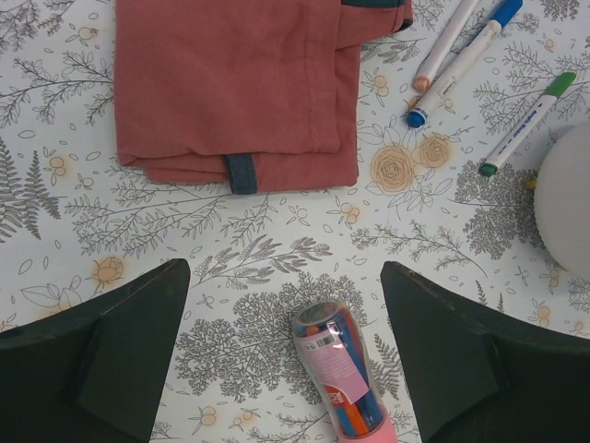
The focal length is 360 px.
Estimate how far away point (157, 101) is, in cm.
23.5
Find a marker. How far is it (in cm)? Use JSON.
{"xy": [523, 128], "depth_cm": 30.8}
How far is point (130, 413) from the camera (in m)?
0.097
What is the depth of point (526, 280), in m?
0.326
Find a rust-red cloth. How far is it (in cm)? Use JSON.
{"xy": [226, 82], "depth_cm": 24.4}
